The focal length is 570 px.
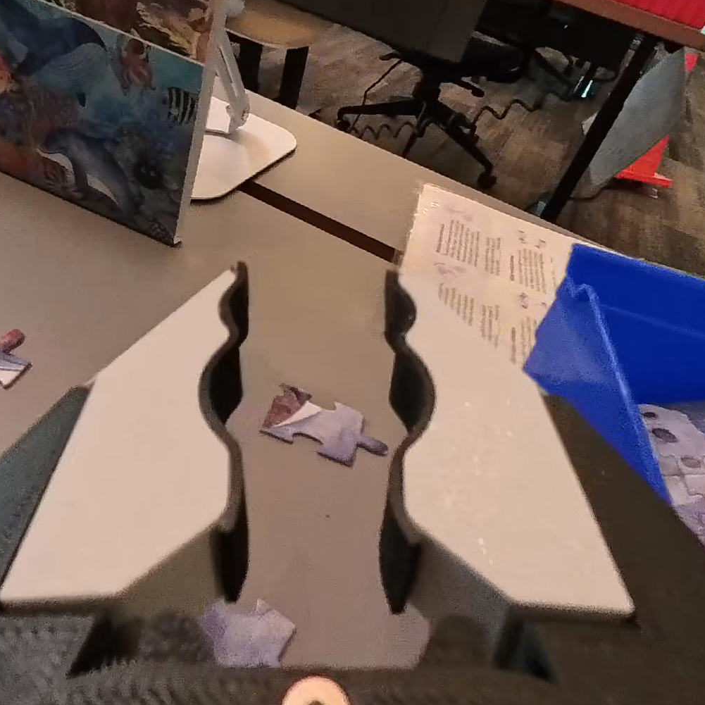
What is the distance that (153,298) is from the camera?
0.314m

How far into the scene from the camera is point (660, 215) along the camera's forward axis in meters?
2.531

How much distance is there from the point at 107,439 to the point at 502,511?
5.6 cm

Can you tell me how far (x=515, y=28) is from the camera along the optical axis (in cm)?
152.0

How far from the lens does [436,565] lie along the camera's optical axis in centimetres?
7.2

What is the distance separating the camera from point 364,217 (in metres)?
0.442

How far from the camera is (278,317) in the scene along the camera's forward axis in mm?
332

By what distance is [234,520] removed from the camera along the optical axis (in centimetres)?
7.3

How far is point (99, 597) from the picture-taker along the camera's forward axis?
0.063 m

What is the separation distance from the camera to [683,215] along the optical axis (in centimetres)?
259.6

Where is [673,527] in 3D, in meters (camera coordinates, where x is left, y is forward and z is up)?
(-0.040, 0.075, -0.022)

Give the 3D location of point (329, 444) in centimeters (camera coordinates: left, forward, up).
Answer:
(1.3, 27.7, -4.3)

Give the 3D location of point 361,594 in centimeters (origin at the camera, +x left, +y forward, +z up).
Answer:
(-0.2, 23.1, -9.5)
